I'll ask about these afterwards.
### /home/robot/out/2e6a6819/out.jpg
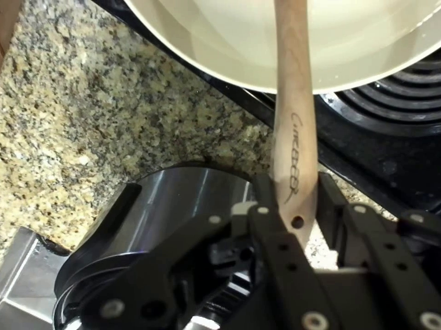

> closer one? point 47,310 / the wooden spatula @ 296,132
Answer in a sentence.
Comparing point 47,310 and the wooden spatula @ 296,132, the smaller distance from the camera belongs to the wooden spatula @ 296,132.
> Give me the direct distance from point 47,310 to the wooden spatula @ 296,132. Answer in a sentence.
The segment joining point 47,310 and the wooden spatula @ 296,132 has a length of 40.4 in.
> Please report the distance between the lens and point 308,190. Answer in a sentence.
In this image, the depth of point 308,190 is roughly 6.2 in.
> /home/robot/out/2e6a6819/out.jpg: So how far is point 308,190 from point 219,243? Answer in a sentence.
The actual distance between point 308,190 and point 219,243 is close to 2.4 in.
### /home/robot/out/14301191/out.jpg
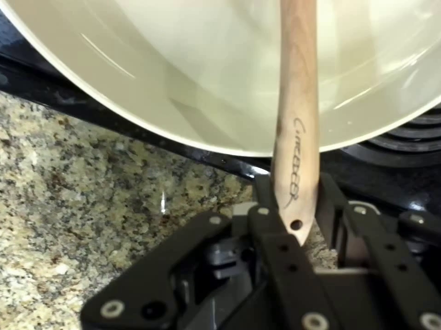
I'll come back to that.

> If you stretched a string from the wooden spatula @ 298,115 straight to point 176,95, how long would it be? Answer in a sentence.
The distance of the wooden spatula @ 298,115 from point 176,95 is about 3.5 in.
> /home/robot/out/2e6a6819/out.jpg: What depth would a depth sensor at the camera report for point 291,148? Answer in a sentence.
The photo places point 291,148 at a depth of 6.3 in.
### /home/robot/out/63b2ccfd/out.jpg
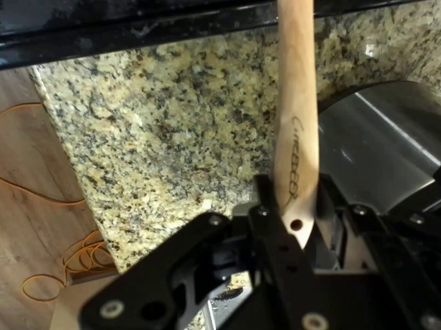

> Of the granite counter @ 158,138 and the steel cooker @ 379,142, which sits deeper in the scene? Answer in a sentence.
Comparing how far the granite counter @ 158,138 and the steel cooker @ 379,142 are from the camera, the farther is the granite counter.
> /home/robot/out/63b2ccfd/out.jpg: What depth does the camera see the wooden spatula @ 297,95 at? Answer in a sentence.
The camera sees the wooden spatula @ 297,95 at a depth of 6.3 in.
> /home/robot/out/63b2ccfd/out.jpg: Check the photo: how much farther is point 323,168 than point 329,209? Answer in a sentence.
The front-to-back separation from point 329,209 back to point 323,168 is 5.9 in.
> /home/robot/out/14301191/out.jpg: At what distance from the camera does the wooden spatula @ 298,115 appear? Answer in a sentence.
Seen from the camera, the wooden spatula @ 298,115 lies at a depth of 6.3 in.
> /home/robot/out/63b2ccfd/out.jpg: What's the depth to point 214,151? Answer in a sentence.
Relative to the camera, point 214,151 sits at a depth of 15.0 in.
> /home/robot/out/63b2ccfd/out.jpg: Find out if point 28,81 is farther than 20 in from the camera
Yep.
